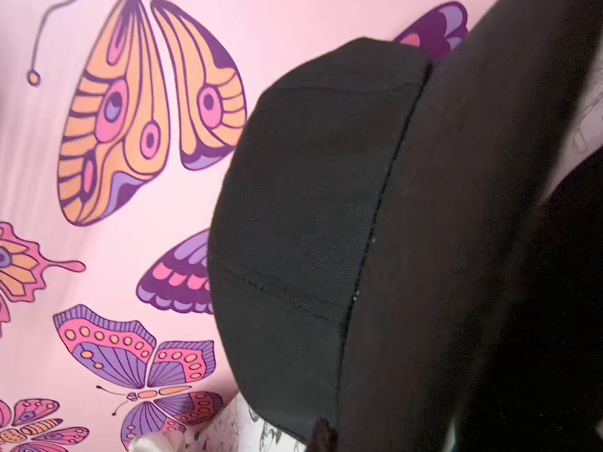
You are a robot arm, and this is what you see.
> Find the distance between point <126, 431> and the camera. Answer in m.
The camera is 0.536 metres from point <126, 431>.
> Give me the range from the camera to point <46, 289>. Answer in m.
I'd estimate 0.373 metres.
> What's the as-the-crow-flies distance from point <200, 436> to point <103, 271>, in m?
Best guess: 0.268 metres.
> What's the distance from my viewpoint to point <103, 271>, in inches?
14.3 inches, roughly.
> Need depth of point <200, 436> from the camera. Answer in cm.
49.1 centimetres.
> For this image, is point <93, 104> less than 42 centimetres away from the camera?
Yes.
